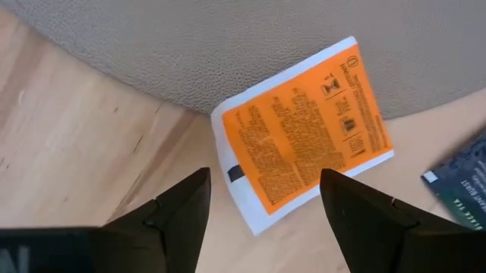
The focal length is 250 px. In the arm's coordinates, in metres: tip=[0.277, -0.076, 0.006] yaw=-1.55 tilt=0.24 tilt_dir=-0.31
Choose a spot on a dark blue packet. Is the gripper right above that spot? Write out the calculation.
Dark blue packet: at (463, 189)
Where the gripper would land: (264, 174)
Offset right in the picture ≈ 0.107 m
Offset up in the picture ≈ -0.011 m
Picture right, in the arm's axes = (cos(yaw), sin(yaw)) = (cos(-1.55), sin(-1.55)) = (0.021, -1.000)
Picture up, in the arm's axes = (-sin(yaw), cos(yaw)) = (1.000, 0.021)
Move = offset right × picture right + offset up × picture up = 0.107 × (0.021, -1.000) + (-0.011) × (1.000, 0.021) = (-0.009, -0.107) m
Target = tip + move = (0.277, -0.076) + (-0.009, -0.107) = (0.268, -0.183) m
Distance to move = √((-0.009)² + (-0.107)²) = 0.107 m
Lined up (within 0.02 m)? 0.107 ≥ 0.02, so no
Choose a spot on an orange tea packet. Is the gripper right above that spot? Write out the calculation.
Orange tea packet: at (308, 133)
Where the gripper would land: (264, 174)
Offset right in the picture ≈ 0.021 m
Offset up in the picture ≈ 0.021 m
Picture right, in the arm's axes = (cos(yaw), sin(yaw)) = (cos(-1.55), sin(-1.55)) = (0.021, -1.000)
Picture up, in the arm's axes = (-sin(yaw), cos(yaw)) = (1.000, 0.021)
Move = offset right × picture right + offset up × picture up = 0.021 × (0.021, -1.000) + 0.021 × (1.000, 0.021) = (0.021, -0.021) m
Target = tip + move = (0.277, -0.076) + (0.021, -0.021) = (0.298, -0.097) m
Distance to move = √(0.021² + (-0.021)²) = 0.030 m
Lined up (within 0.02 m)? 0.030 ≥ 0.02, so no
